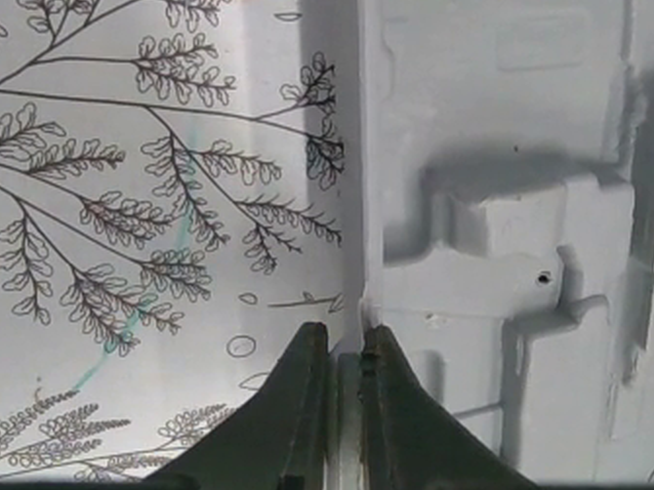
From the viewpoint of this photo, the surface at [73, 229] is one hundred forty-nine millimetres away.
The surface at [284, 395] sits one hundred three millimetres from the camera.
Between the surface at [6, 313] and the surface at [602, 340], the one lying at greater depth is the surface at [602, 340].
